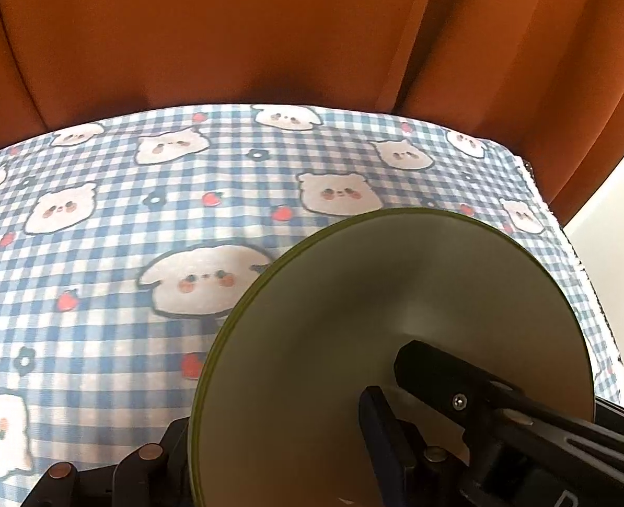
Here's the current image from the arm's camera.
<question>What's farther from the viewpoint: the surface at (423, 309) or the surface at (18, 326)?</question>
<answer>surface at (18, 326)</answer>
<question>Work out how far the surface at (131, 122) is from the camera's viewpoint. I need it in mm. Roughly is fine.</question>
<answer>416</answer>
<question>From the viewpoint of this shot, is the surface at (372, 283) under 260mm away? (yes/no)</question>
<answer>Yes</answer>
<question>Which is the more distant of the surface at (536, 145) and the surface at (171, 405)?</question>
<answer>surface at (536, 145)</answer>
<question>how far is the surface at (372, 283) from the surface at (18, 326) in real life
I need it in mm. Roughly is fine.</question>
<answer>313</answer>
<question>I'd like the distance from the camera to the surface at (370, 411). I need it in mm. Roughly is fine.</question>
<answer>97</answer>
<question>what is distance between the surface at (536, 145) and the surface at (423, 309)
I need it in mm. Roughly is fine.</question>
<answer>674</answer>
